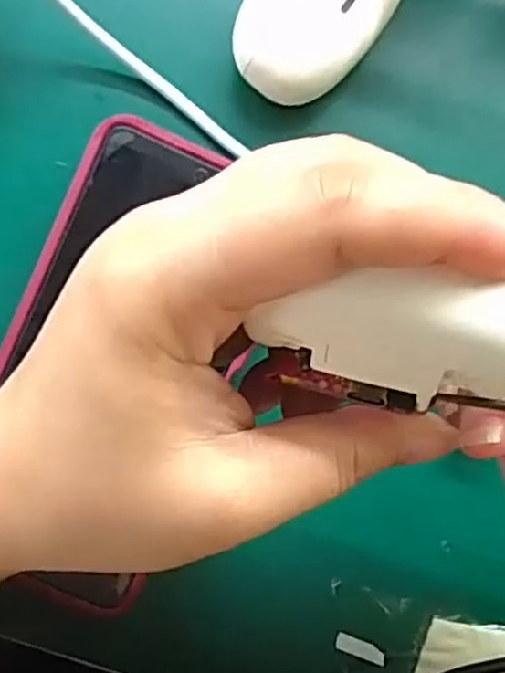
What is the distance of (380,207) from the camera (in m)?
0.129

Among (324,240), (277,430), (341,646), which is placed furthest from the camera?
(341,646)

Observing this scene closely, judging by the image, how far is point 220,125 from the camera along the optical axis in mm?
276

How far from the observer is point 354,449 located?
0.159 meters

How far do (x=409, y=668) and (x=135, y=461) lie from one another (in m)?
0.182

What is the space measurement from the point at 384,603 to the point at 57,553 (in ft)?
0.517

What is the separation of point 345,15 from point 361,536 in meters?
0.182

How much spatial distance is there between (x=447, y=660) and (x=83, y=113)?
246 mm

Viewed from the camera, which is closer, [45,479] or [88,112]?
[45,479]

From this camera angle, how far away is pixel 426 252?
0.133 m

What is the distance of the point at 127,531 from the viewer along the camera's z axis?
0.485 feet

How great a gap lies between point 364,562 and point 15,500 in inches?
6.32

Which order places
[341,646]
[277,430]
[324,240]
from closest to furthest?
[324,240] → [277,430] → [341,646]

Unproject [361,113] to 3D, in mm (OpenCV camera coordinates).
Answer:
(40, -82, 289)

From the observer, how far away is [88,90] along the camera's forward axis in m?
0.274

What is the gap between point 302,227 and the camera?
0.420 feet

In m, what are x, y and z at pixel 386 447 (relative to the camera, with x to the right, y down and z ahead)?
(0.030, 0.025, 0.162)

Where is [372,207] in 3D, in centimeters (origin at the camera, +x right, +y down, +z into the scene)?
(2.0, -2.1, 12.9)

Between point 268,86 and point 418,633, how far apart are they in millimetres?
208

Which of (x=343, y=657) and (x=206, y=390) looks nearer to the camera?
(x=206, y=390)

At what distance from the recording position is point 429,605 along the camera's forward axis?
0.269 m

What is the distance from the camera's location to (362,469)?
0.527 feet

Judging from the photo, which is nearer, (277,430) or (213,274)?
(213,274)
